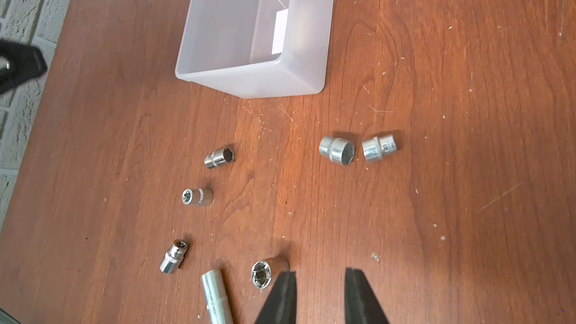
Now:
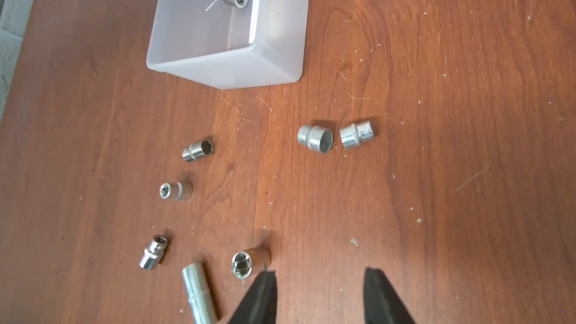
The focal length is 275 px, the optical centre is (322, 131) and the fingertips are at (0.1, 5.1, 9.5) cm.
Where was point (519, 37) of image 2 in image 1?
[550, 53]
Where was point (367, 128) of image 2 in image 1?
[390, 141]
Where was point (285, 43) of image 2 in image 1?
[309, 56]
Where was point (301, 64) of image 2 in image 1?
[323, 76]
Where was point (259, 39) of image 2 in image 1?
[287, 52]
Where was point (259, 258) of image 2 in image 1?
[278, 268]
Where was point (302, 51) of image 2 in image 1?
[325, 63]
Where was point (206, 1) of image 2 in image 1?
[233, 13]
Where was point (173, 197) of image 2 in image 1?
[194, 203]
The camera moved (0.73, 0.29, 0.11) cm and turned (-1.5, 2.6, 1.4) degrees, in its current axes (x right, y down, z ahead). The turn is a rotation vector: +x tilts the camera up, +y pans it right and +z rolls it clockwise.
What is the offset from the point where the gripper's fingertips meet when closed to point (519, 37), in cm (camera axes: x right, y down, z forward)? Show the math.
Same point in image 1: (550, 53)
Lens distortion: small
With the camera's turn undone = (550, 53) rotated by (1.5, -2.6, -1.4) degrees = (529, 43)
Disparity in x = 529 - 519 = 10 px
Pixels from centre = 529 - 322 = 207 px
Depth = (focal length · move right - pixels from centre · move ahead) / disparity = (275 · 0.73 - 207 · 0.11) / 10 = (200.75 - 22.77) / 10 = 177.98 / 10 = 17.8 cm
Right of the camera ≈ 12.8 cm
Down from the camera ≈ -5.7 cm
From the fingertips = (right, down, depth) - fingertips = (12.8, -5.7, 17.8) - (0.1, 5.1, 9.5) = (12.7, -10.8, 8.3) cm
Between the fingers? no
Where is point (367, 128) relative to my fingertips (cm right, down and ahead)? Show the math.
Same point in image 1: (390, 141)
Lens distortion: small
With the camera's turn undone = (390, 141) rotated by (1.5, -2.6, -1.4) degrees = (377, 132)
Disparity in x = 377 - 367 = 10 px
Pixels from centre = 377 - 322 = 55 px
Depth = (focal length · move right - pixels from centre · move ahead) / disparity = (275 · 0.73 - 55 · 0.11) / 10 = (200.75 - 6.05) / 10 = 194.7 / 10 = 19.5 cm
Right of the camera = (x - centre x) · depth / focal length = (367 - 322) · 19.5 / 275 = 3.2 cm
Down from the camera = (y - centre y) · depth / focal length = (128 - 131) · 19.5 / 275 = -0.2 cm
From the fingertips = (right, down, depth) - fingertips = (3.2, -0.2, 19.5) - (0.1, 5.1, 9.5) = (3.1, -5.3, 10.0) cm
Between the fingers? no
